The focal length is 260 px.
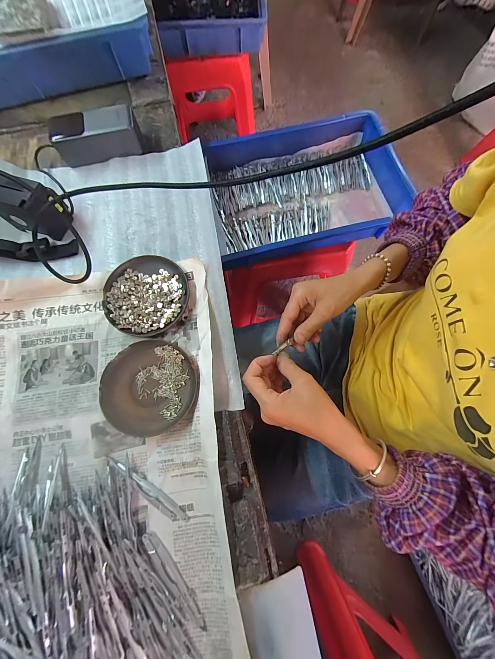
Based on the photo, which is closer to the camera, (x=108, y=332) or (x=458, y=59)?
(x=108, y=332)

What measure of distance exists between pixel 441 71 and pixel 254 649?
7.578 ft

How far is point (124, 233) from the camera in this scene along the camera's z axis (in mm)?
406

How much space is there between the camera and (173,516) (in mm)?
305

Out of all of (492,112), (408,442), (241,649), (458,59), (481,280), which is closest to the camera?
(481,280)

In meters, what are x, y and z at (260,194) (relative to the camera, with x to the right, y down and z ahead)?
(0.029, -0.306, 0.593)

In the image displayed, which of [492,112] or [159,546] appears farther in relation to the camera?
[492,112]

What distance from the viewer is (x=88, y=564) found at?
271mm

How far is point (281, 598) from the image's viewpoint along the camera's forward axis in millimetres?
284

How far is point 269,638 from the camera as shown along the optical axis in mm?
273

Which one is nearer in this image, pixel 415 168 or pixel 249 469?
pixel 249 469

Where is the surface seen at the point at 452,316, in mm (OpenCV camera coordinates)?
(204, -13, 260)

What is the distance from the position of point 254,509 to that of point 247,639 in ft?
0.370

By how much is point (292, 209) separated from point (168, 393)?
1.573ft

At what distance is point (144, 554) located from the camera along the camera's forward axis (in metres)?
0.292

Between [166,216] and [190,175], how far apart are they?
86 millimetres

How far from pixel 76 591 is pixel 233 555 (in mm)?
158

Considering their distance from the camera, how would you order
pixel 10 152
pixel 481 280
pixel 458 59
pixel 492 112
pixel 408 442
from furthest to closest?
pixel 458 59, pixel 492 112, pixel 10 152, pixel 408 442, pixel 481 280

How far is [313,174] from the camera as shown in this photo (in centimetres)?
60.5

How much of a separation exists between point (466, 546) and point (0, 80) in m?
0.877

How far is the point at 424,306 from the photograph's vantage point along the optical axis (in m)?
0.301

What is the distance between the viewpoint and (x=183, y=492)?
31.3 centimetres

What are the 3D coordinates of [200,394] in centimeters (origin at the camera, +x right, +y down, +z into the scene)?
(-6.0, 8.2, 33.0)
